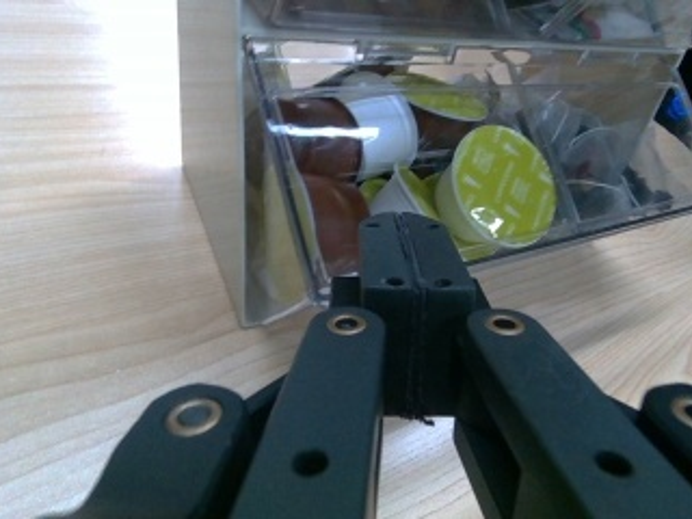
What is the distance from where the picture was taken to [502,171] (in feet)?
0.639

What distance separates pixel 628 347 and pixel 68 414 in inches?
11.56

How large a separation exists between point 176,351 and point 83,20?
1.017ft

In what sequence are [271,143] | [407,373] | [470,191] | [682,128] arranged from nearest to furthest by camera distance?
[407,373] < [271,143] < [470,191] < [682,128]

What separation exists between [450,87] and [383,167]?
0.175ft

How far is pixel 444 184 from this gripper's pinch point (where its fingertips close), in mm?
88

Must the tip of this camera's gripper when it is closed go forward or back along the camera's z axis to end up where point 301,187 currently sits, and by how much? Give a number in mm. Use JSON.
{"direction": "forward", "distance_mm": 47}

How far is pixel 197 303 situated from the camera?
231mm

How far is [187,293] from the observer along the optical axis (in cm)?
23.3

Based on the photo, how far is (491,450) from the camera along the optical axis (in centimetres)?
7.3

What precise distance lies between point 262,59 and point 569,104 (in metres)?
0.194

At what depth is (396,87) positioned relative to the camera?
0.213 metres

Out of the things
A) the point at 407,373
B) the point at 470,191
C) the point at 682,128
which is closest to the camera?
the point at 407,373

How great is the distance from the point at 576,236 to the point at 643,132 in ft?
0.433

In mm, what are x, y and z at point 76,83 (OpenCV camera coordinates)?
(-181, -119, 323)

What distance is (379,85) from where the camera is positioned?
8.32 inches

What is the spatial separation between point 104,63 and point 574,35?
0.312 meters

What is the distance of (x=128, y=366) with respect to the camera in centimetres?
20.3

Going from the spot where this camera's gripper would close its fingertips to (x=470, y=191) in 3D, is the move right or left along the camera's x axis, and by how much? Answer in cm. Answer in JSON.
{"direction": "right", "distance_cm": 3.5}

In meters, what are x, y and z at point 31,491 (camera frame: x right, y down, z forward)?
(-0.109, 0.081, 0.167)

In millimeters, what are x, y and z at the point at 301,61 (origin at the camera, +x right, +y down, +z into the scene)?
(-16, -74, 175)

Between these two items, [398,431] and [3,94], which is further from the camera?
[3,94]

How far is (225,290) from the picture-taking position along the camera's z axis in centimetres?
24.0

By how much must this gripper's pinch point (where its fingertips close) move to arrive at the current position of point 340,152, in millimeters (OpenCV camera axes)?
(-17, -47, 87)

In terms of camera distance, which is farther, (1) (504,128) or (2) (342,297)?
(1) (504,128)

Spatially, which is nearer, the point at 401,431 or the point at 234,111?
the point at 234,111

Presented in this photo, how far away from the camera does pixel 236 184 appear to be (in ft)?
0.613
